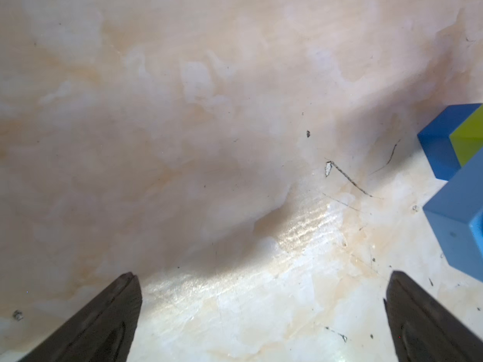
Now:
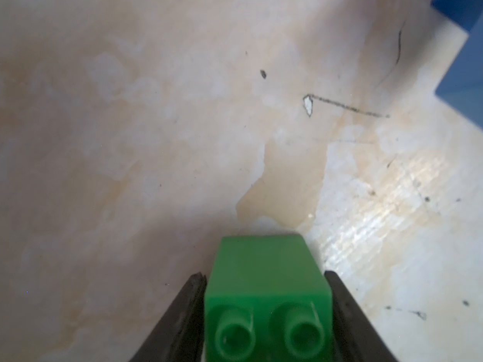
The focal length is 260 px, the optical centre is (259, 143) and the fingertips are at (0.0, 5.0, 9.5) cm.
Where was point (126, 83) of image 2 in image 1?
[209, 94]
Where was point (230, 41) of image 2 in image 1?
[295, 100]
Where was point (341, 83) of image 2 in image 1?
[353, 162]
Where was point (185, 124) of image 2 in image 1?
[241, 146]
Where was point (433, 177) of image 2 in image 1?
[381, 246]
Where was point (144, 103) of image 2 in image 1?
[216, 117]
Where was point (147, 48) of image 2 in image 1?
[235, 75]
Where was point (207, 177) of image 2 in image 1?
[242, 193]
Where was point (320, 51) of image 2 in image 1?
[348, 135]
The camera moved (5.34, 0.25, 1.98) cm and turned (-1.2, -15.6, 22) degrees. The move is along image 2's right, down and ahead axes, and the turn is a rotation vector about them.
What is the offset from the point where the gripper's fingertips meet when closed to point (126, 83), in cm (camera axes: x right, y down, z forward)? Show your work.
In image 1: (209, 94)
Lens distortion: small
Without the rotation = (209, 94) rotated by (1.2, 15.6, -22) degrees = (263, 98)
Shift in x = 263 - 126 = 137 px
Pixels from centre = 263 - 259 = 4 px
Depth = (focal length * move right - pixels from centre * move ahead) / shift = (260 * 5.34 - 4 * 1.98) / 137 = (1388.4 - 7.92) / 137 = 1380.48 / 137 = 10.1 cm
Right of the camera = (x - centre x) * depth / focal length = (126 - 259) * 10.1 / 260 = -5.2 cm
Down from the camera = (y - centre y) * depth / focal length = (83 - 143) * 10.1 / 260 = -2.3 cm
From the fingertips = (right, down, depth) - fingertips = (-5.2, -2.3, 10.1) - (0.0, 5.0, 9.5) = (-5.2, -7.3, 0.6) cm
Between the fingers? no
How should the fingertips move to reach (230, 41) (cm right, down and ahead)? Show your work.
In image 1: (295, 100)
Lens distortion: small
Without the rotation = (295, 100) rotated by (1.2, 15.6, -22) degrees = (348, 66)
Shift in x = 348 - 230 = 118 px
Pixels from centre = 348 - 259 = 89 px
Depth = (focal length * move right - pixels from centre * move ahead) / shift = (260 * 5.34 - 89 * 1.98) / 118 = (1388.4 - 176.22) / 118 = 1212.18 / 118 = 10.3 cm
Right of the camera ≈ -1.1 cm
Down from the camera ≈ -3.8 cm
From the fingertips = (right, down, depth) - fingertips = (-1.1, -3.8, 10.3) - (0.0, 5.0, 9.5) = (-1.1, -8.8, 0.8) cm
Between the fingers? no
